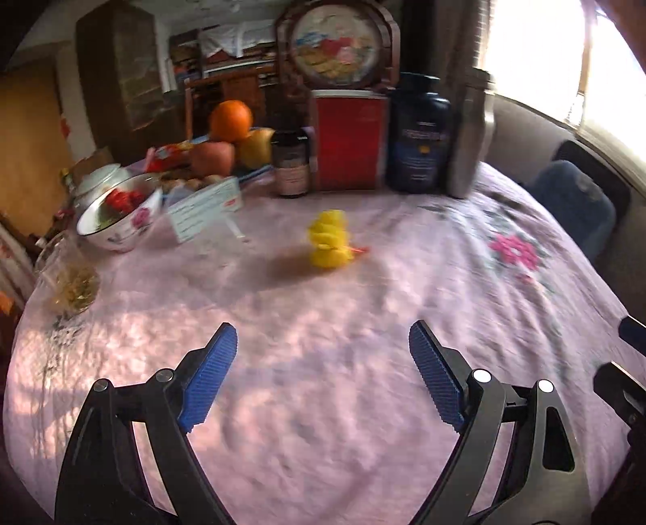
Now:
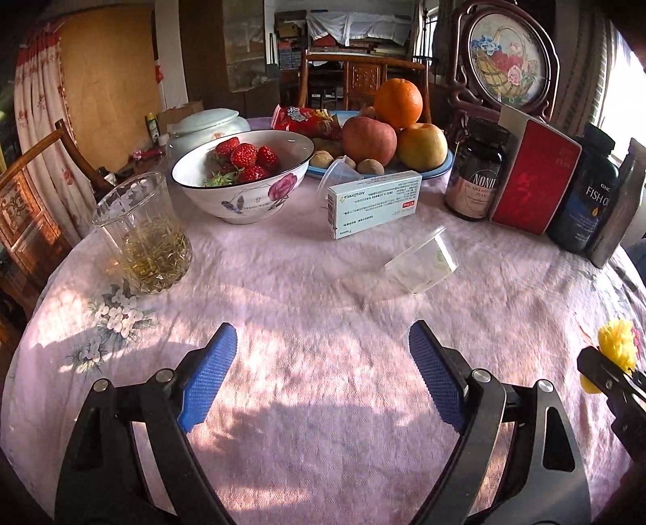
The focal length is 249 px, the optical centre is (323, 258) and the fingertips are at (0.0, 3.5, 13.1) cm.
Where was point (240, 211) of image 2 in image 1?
[120, 242]
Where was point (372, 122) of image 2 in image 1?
[208, 145]
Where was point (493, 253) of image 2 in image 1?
[306, 217]
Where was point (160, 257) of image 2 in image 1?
[79, 284]
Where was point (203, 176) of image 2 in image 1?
[97, 223]
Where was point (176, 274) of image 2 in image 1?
[92, 294]
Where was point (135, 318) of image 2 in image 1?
[73, 330]
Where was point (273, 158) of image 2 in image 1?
[140, 196]
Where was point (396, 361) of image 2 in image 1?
[214, 312]
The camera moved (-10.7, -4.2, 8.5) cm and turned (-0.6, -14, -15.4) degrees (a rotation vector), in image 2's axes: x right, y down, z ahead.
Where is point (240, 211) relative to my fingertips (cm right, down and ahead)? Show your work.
Match in image 1: (120, 242)
Lens distortion: too large to triangulate
Depth by eye ≈ 21.3 cm
Right of the camera ≈ -7.5 cm
Down from the camera ≈ -4.3 cm
From the fingertips = (right, down, depth) - fingertips = (-7.5, -4.3, 21.3) - (0.0, 3.5, 13.1) = (-7.5, -7.8, 8.2) cm
Is that point where the fingertips would close? no
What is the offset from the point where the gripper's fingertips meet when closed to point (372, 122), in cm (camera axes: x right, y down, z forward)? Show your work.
Match in image 1: (208, 145)
Lens distortion: too large to triangulate
Depth by eye ≈ 28.5 cm
Right of the camera ≈ 6.3 cm
Down from the camera ≈ -17.6 cm
From the fingertips = (right, down, depth) - fingertips = (6.3, -17.6, 28.5) - (0.0, 3.5, 13.1) = (6.3, -21.1, 15.4) cm
Is that point where the fingertips would close? no
